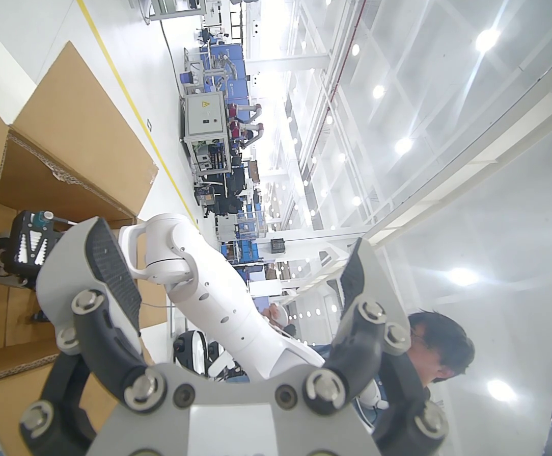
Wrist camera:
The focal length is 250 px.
The camera is separated from the spot at pixel [445, 103] by three hundred sixty-one centimetres.
The distance between the camera and the spot at pixel [24, 217] comes out to twenty-four centimetres.
From the camera's viewpoint, the farther of the spot at pixel [350, 27] and the spot at pixel [127, 210] is the spot at pixel [350, 27].
The spot at pixel [347, 15] appears at a camera distance of five hundred thirteen centimetres.
Relative to the camera, the spot at pixel [110, 438] sits at a depth of five centimetres.
The direct distance between the spot at pixel [350, 27] and the spot at pixel [445, 103] works out to three hundred eleven centimetres.
The camera is separated from the spot at pixel [500, 84] by two hundred eighty-two centimetres.
